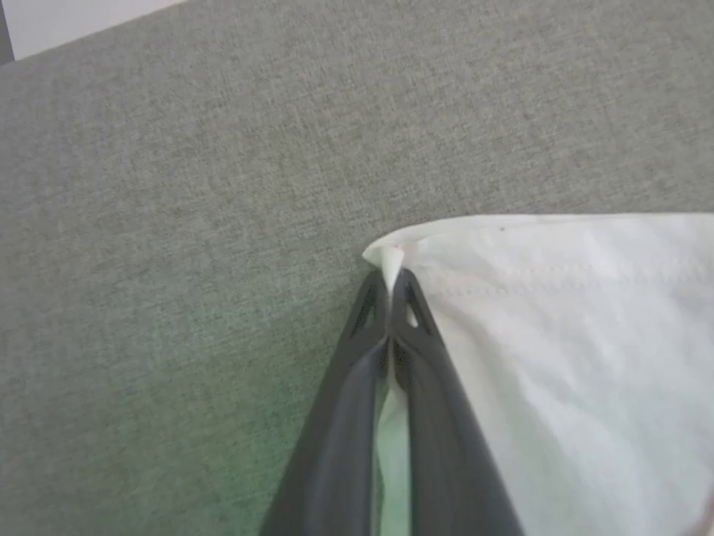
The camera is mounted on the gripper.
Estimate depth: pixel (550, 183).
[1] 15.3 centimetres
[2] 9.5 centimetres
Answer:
[2] 9.5 centimetres
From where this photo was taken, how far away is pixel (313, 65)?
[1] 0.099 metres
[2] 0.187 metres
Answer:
[1] 0.099 metres
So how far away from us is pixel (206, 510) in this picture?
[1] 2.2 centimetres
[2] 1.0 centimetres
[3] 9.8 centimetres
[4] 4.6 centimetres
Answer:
[3] 9.8 centimetres
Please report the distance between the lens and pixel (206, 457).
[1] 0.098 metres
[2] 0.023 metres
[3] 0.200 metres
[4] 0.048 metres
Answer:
[1] 0.098 metres
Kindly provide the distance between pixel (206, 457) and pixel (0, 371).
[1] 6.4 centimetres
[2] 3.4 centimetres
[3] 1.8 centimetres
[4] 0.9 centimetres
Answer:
[1] 6.4 centimetres
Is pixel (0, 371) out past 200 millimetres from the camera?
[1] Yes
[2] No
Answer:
[2] No
